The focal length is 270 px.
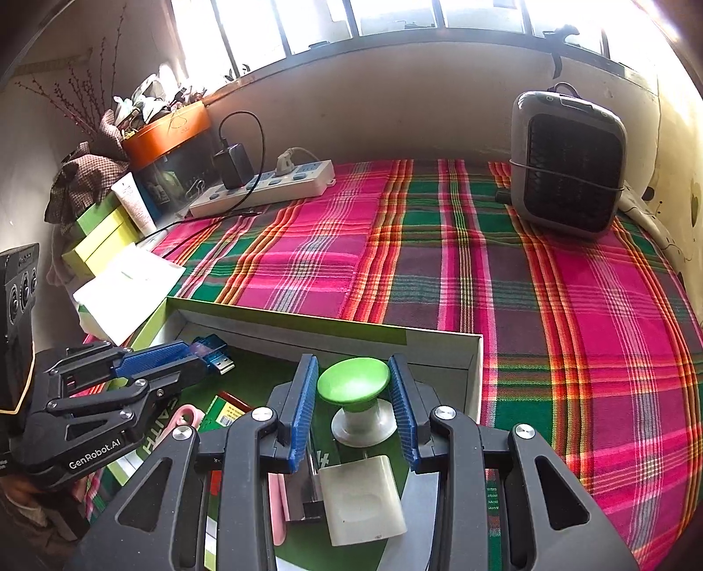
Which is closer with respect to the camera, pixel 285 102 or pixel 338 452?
pixel 338 452

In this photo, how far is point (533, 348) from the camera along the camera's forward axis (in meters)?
0.140

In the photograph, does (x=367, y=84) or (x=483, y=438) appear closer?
(x=483, y=438)

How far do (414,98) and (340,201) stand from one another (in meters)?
0.229

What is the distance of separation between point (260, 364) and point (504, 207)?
281 mm

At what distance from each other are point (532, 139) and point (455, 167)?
18.0 centimetres

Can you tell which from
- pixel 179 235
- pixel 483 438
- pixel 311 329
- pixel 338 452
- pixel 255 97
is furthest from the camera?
pixel 255 97

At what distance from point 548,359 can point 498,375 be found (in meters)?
0.038

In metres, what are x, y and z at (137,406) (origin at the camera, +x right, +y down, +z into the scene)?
(-0.108, 0.057, 0.097)

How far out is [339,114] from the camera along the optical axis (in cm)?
40.2

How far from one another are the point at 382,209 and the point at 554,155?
0.190 m

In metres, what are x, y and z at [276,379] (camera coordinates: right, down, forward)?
(-0.048, 0.055, 0.165)

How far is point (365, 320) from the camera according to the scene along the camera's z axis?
186 mm

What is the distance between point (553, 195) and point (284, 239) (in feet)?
0.903

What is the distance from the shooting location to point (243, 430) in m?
0.069

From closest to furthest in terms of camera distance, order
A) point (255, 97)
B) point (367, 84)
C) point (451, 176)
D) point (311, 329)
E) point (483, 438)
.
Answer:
point (483, 438) → point (311, 329) → point (451, 176) → point (367, 84) → point (255, 97)

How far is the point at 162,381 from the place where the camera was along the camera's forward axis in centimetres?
12.3

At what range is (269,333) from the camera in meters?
0.174

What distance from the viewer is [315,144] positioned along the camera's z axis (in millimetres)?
458

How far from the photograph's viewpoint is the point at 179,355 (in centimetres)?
16.1

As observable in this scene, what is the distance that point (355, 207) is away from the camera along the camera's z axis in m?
0.301

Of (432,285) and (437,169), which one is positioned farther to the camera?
(437,169)

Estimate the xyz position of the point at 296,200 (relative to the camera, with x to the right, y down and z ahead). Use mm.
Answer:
(-73, -129, 350)
